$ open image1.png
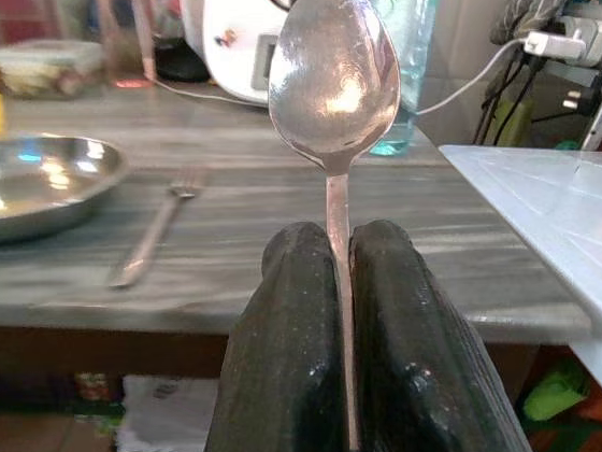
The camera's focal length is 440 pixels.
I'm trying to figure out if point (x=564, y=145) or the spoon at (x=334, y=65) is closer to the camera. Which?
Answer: the spoon at (x=334, y=65)
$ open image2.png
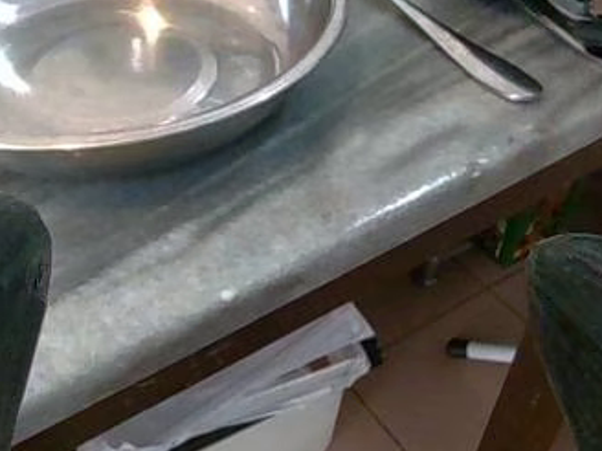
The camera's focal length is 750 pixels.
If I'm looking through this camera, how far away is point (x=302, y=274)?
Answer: 20 cm
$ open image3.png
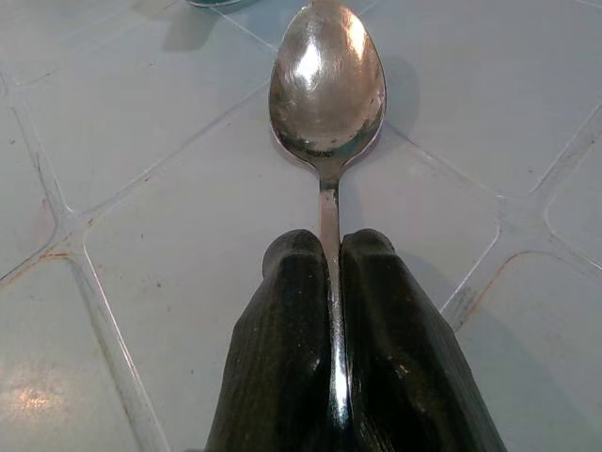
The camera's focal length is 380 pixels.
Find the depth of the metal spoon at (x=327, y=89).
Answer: 12 cm
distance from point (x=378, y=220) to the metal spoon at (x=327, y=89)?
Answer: 5 cm
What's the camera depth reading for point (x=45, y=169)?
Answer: 14 cm
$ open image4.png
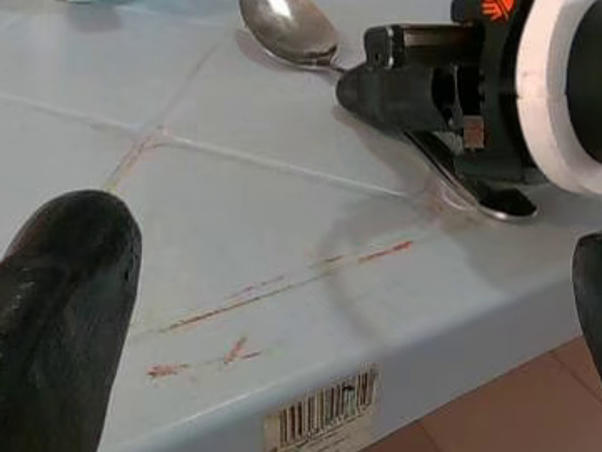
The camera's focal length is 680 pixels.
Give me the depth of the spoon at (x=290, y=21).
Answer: 31 cm
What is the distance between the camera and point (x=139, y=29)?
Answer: 34 cm
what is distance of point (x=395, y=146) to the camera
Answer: 25 cm
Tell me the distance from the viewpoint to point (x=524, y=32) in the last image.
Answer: 17 cm
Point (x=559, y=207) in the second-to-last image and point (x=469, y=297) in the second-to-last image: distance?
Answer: 4 cm
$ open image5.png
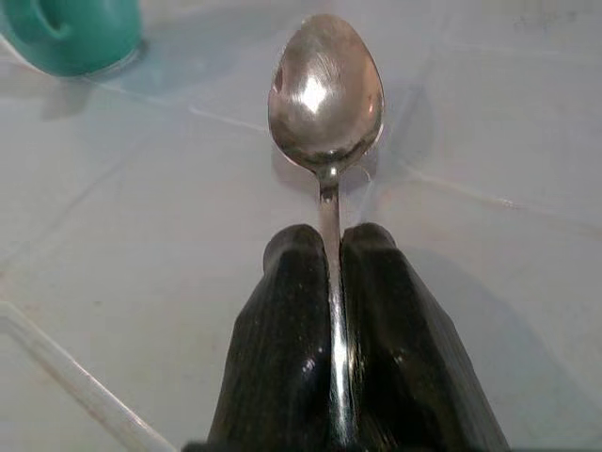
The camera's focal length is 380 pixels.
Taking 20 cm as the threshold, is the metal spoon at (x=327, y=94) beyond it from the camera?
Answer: no
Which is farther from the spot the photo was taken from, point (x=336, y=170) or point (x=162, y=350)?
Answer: point (x=336, y=170)
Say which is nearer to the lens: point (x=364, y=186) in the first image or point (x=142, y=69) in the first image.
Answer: point (x=364, y=186) in the first image
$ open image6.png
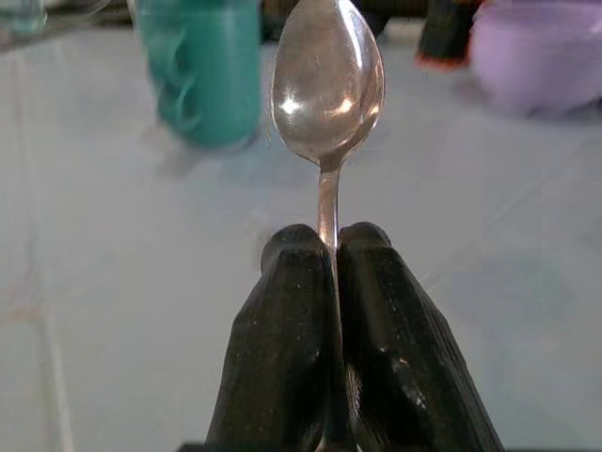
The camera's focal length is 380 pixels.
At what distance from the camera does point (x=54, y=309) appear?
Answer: 16 cm
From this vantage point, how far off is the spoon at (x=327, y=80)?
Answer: 12 cm
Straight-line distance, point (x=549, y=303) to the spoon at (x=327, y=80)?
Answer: 14 cm
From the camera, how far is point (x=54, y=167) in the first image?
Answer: 34 cm
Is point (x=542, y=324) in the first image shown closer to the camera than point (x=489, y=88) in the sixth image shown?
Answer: yes
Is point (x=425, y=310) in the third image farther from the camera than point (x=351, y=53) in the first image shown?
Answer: no
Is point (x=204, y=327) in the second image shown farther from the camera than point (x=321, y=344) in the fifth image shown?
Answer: yes
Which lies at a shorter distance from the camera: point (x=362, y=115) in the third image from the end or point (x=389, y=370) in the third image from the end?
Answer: point (x=389, y=370) in the third image from the end
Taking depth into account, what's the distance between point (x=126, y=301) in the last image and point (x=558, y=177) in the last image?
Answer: 28 cm
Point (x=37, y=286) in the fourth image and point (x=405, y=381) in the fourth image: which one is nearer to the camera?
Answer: point (x=37, y=286) in the fourth image
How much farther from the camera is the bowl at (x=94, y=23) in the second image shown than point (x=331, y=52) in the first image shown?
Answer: 15 cm
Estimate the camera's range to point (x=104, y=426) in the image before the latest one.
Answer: 9 cm
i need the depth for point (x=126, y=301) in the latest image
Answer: 16 cm
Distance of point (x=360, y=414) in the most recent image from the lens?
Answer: 6 cm
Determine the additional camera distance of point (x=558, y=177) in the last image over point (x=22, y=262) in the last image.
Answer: 8 cm
